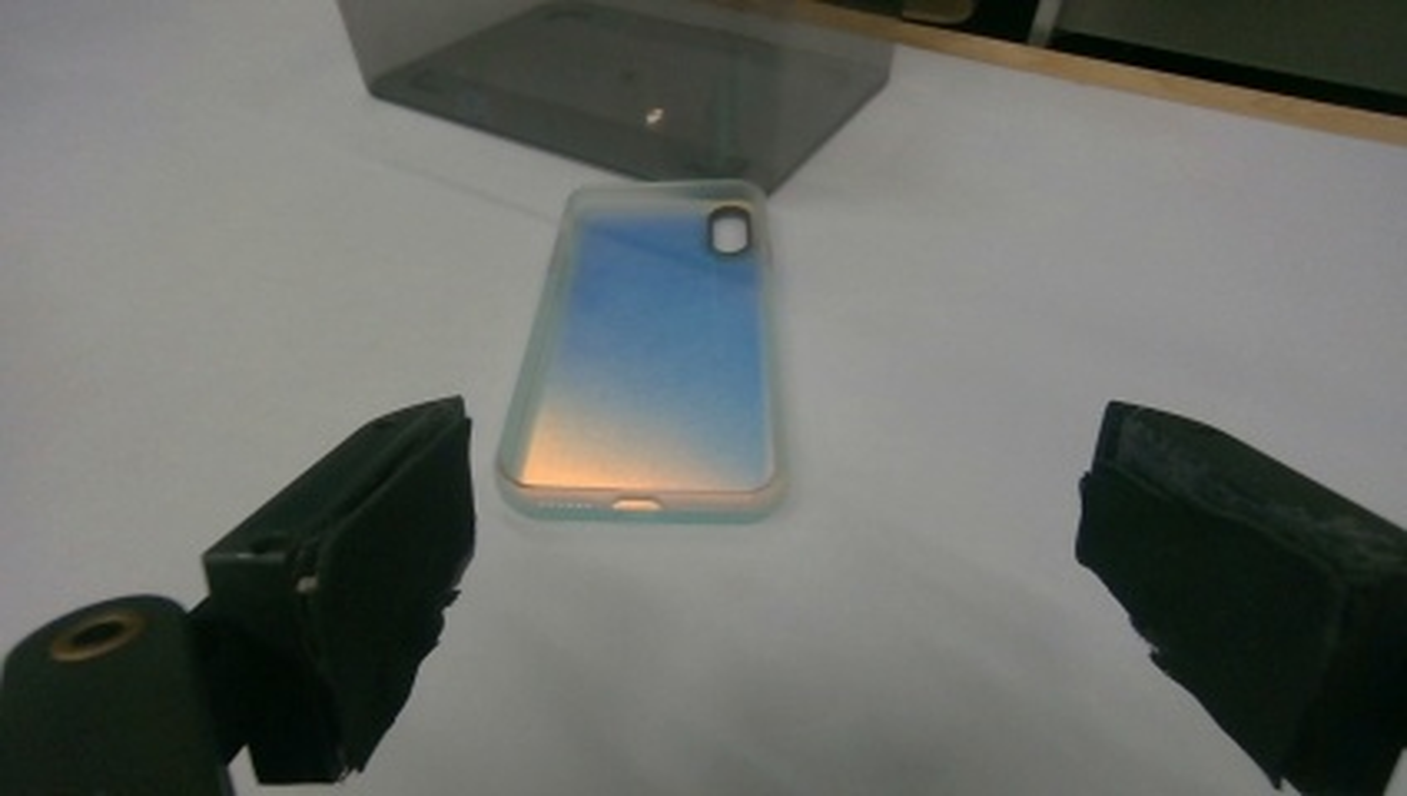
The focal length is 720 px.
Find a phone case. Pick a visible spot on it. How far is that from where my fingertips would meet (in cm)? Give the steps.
Where the fingertips would meet: pixel (759, 439), depth ≈ 11.2 cm
Phone case: pixel (642, 416), depth ≈ 20.6 cm
Ahead = object depth - fingertip depth = 20.6 - 11.2 = 9.4 cm
Right of the fingertips ≈ -2.6 cm
Down from the fingertips ≈ -0.1 cm
Total distance = √(ahead² + right² + down²) = √(9.4² + (-2.6)² + (-0.1)²) = 9.8 cm
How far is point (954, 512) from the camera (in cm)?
18.5
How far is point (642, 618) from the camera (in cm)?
16.4
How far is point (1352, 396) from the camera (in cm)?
21.4
